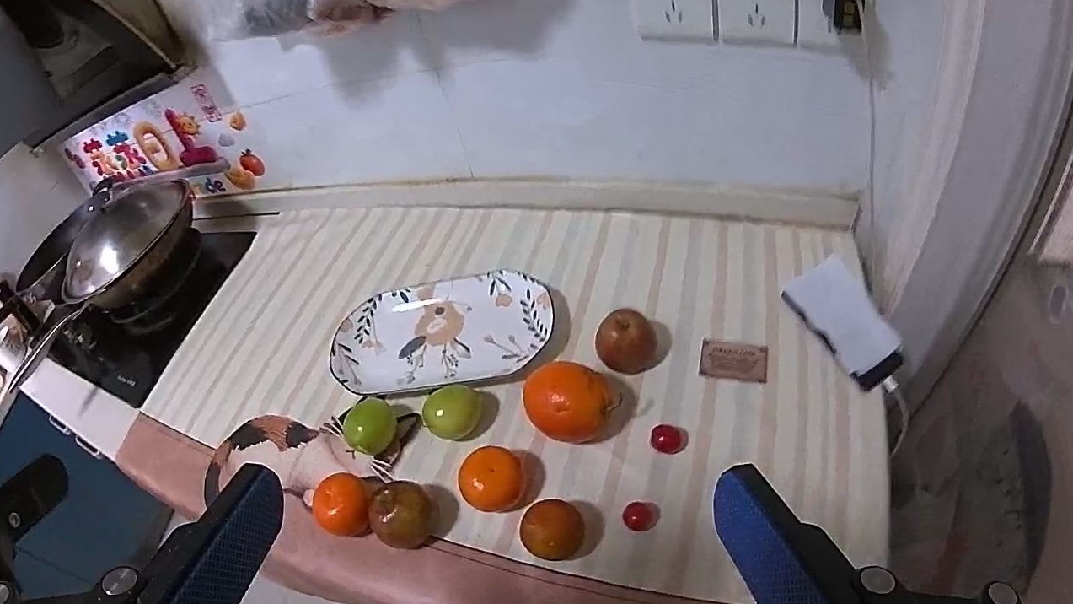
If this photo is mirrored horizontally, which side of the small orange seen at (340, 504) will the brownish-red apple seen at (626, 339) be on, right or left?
left
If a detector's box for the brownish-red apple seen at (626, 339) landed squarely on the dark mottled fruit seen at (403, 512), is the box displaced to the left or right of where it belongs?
left
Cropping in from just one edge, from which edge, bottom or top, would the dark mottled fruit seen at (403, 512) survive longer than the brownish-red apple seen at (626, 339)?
top
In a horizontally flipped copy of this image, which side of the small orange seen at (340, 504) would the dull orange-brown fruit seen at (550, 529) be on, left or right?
left
